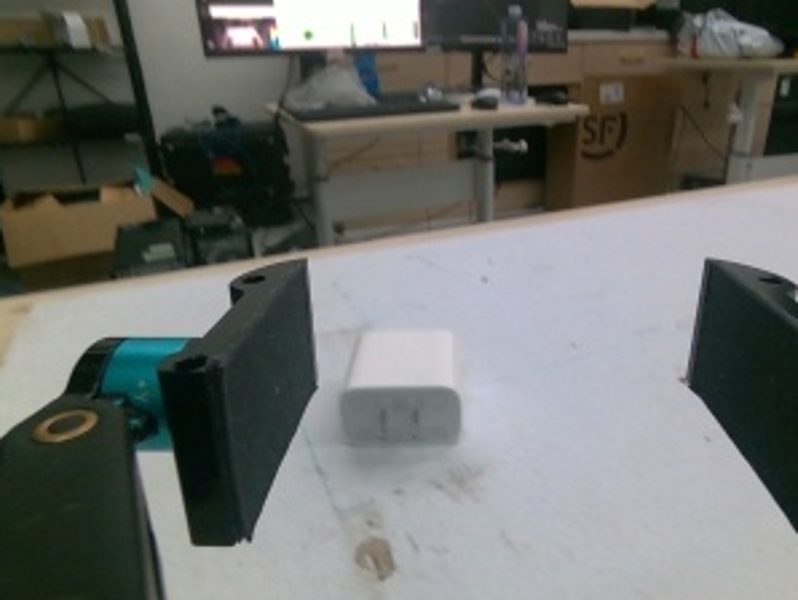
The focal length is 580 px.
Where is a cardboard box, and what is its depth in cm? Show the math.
Location: (609, 151)
Edge pixels: (550, 141), (670, 141)
Size in pixels = 670 − 550 = 120 px
Real size ≈ 56.7 cm
Depth = focal length × real size ÷ size in pixels = 580 × 56.7 ÷ 120 = 274.1 cm
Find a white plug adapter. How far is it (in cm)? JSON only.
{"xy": [400, 395], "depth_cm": 22.2}
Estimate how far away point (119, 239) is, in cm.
151.8
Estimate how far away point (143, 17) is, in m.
2.554
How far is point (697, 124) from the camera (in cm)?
268.5
